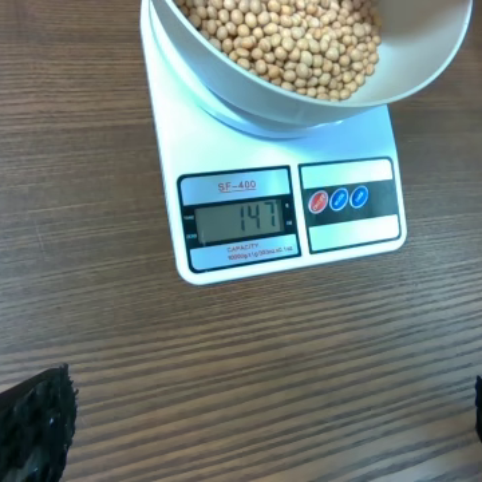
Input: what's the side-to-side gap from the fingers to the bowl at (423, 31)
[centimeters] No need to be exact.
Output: About 8 cm to the right.
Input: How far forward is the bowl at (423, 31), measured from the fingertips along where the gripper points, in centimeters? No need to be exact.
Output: Approximately 20 cm.
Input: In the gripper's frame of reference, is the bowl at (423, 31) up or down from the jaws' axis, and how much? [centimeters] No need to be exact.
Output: Go 7 cm up.
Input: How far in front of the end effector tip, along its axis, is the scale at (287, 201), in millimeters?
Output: 176 mm along the approach axis.
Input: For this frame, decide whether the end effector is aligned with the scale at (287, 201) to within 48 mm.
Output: Yes.
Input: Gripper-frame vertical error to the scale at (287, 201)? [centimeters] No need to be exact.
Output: You'd move 2 cm down.
